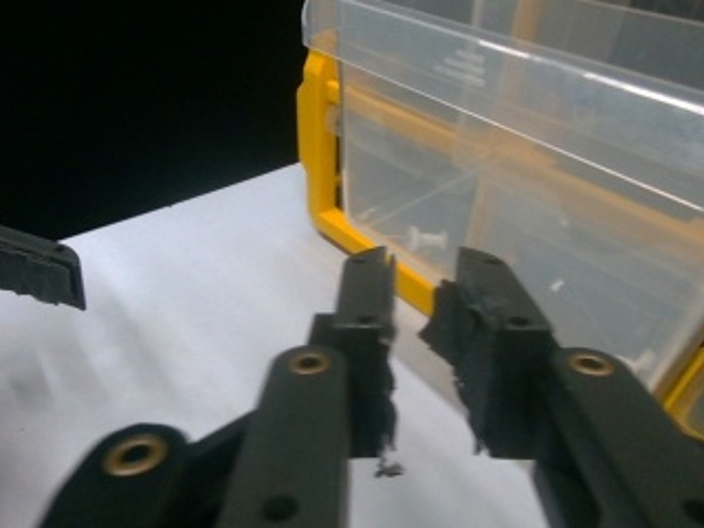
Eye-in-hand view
lens-to-spot at <16, 401> distance (centimetres) ... 25.4
the spot at <172, 232> depth estimate (centimetres) ... 37.3
the spot at <91, 390> distance from viewpoint (centimetres) ... 26.0
the spot at <60, 276> camera range (centimetres) ... 17.6
nearer of the spot at <174, 381> and the spot at <606, 370> ... spot at <606, 370>
the spot at <375, 300> depth estimate (centimetres) ... 8.4
